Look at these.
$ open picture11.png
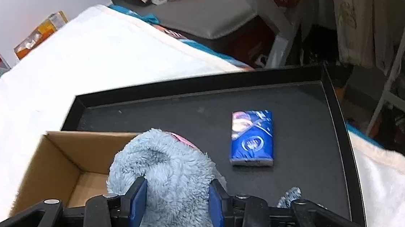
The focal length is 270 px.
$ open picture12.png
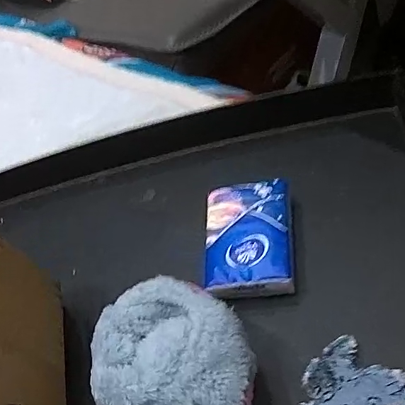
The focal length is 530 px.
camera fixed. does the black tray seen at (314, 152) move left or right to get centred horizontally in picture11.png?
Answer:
Left
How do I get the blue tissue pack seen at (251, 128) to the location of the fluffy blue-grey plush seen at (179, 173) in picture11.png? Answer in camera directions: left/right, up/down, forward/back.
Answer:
Left by 8.9 cm, down by 1.6 cm and back by 18.9 cm
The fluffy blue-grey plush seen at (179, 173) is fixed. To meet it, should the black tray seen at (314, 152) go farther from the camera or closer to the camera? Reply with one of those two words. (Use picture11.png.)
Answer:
Closer
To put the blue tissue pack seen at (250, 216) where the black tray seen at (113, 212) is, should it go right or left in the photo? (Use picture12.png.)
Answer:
Left
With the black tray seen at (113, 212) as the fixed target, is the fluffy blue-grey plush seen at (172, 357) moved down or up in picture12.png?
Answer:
Up
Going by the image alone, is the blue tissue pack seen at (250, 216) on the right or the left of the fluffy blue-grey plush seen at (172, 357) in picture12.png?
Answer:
Right
